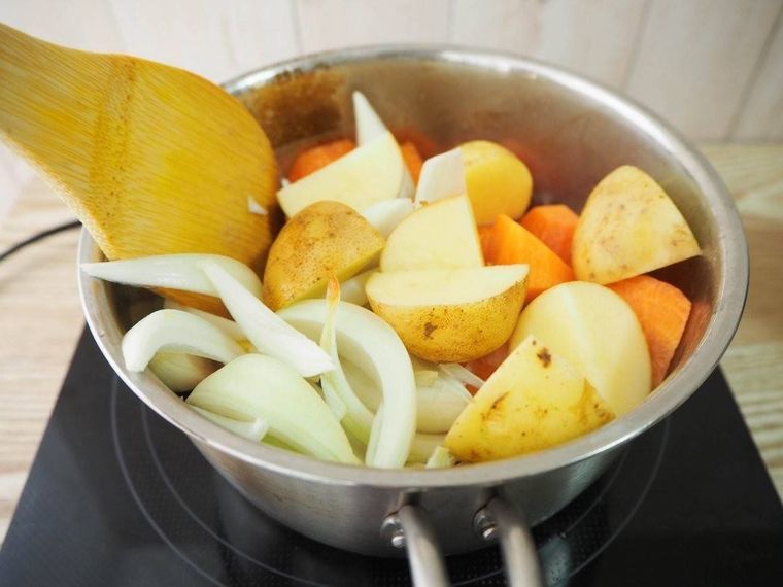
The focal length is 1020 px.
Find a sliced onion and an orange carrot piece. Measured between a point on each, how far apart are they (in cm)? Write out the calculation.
Sliced onion: at (172, 272), depth: about 31.4 cm
Orange carrot piece: at (656, 317), depth: about 32.8 cm
Gap in the image plane: about 15.4 cm
Depth gap = 32.8 - 31.4 = 1.4 cm
Distance = sqrt(gap in the image plane^2 + depth gap^2) = sqrt(15.4^2 + 1.4^2) = 15.5 cm
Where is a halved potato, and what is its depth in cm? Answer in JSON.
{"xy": [528, 408], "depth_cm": 28.0}
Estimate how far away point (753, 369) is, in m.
0.37
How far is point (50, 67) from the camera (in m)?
0.29
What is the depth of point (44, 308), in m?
0.40
